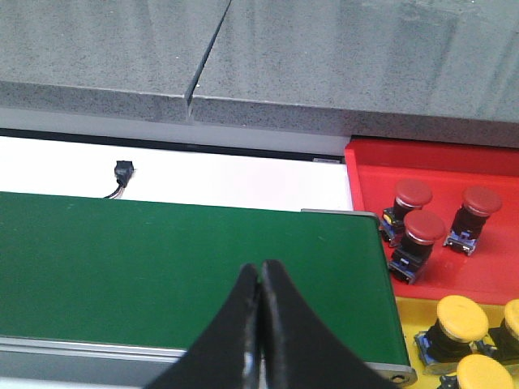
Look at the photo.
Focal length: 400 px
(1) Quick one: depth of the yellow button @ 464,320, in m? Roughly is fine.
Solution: Somewhere near 0.31 m.
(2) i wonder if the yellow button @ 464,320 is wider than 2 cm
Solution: Yes.
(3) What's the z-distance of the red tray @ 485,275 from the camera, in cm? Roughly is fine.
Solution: Maybe 43 cm.
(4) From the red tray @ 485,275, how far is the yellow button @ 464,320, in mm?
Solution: My estimate is 146 mm.
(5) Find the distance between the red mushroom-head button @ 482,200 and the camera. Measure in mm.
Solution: Around 416 mm.
